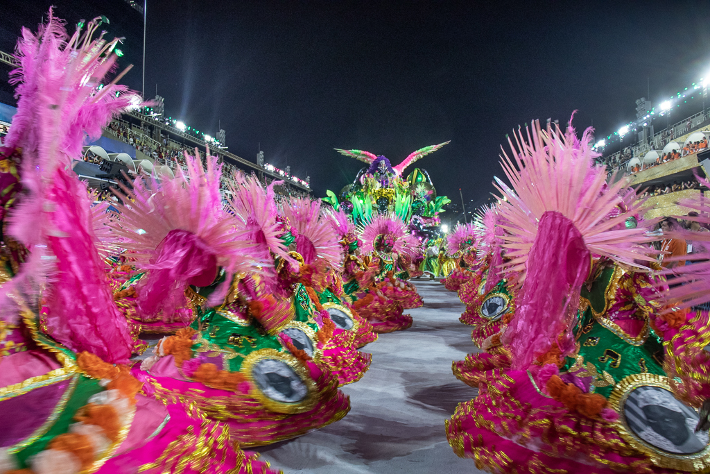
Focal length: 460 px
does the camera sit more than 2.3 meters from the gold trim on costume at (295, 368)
yes
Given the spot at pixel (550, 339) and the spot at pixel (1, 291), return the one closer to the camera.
The spot at pixel (1, 291), by the look of it.
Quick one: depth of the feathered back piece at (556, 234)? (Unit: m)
2.36 meters or so.
